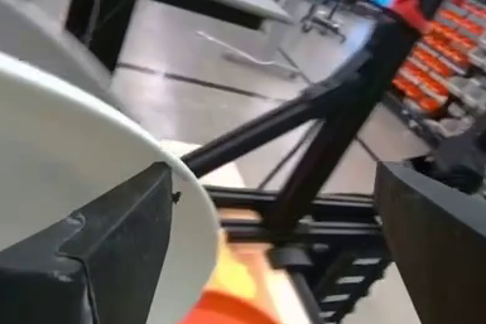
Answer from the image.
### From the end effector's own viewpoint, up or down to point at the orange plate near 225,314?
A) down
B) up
A)

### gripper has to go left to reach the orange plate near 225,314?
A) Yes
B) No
A)

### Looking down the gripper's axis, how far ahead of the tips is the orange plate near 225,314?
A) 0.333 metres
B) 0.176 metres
B)

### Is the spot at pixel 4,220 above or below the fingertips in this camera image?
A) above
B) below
B)

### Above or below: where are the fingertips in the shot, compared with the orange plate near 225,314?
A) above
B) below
A)

